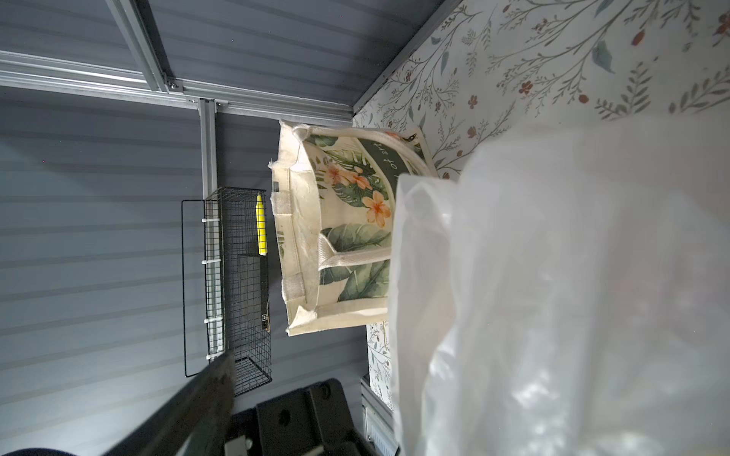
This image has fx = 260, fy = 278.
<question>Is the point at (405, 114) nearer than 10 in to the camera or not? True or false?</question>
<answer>false</answer>
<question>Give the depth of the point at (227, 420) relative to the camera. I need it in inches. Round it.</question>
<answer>around 4 in</answer>
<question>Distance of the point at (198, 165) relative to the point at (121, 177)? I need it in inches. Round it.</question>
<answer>around 6 in</answer>
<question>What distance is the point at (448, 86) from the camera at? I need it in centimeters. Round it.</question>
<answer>around 41 cm</answer>
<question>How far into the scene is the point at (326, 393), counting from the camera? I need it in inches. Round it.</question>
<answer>around 6 in</answer>
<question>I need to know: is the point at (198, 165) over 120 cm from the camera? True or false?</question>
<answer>false</answer>
